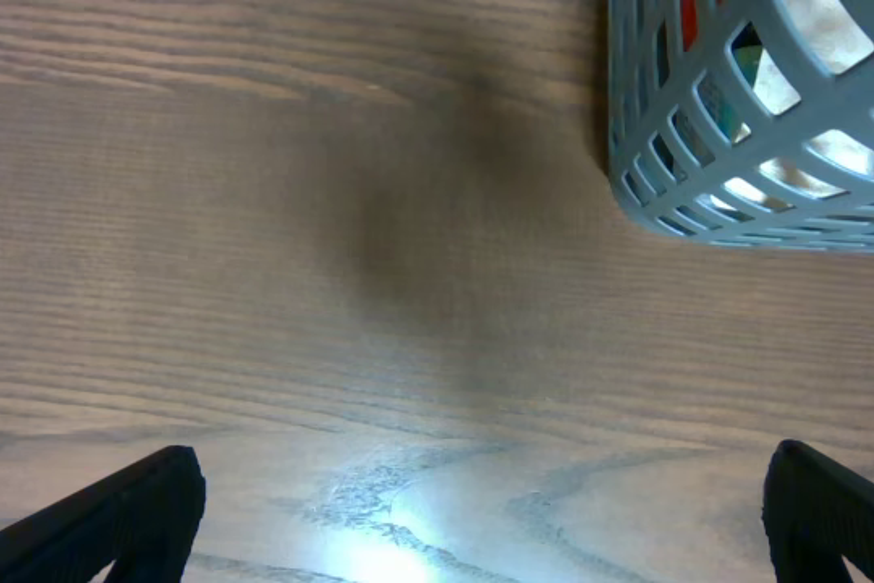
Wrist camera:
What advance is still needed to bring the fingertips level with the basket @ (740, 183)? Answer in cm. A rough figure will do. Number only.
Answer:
10
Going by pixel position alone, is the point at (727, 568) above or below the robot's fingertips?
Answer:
Below
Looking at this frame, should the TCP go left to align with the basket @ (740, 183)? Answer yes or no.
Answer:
No
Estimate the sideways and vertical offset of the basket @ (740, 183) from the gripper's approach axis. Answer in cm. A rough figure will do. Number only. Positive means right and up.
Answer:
10, 3
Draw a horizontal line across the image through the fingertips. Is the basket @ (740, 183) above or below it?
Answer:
Above
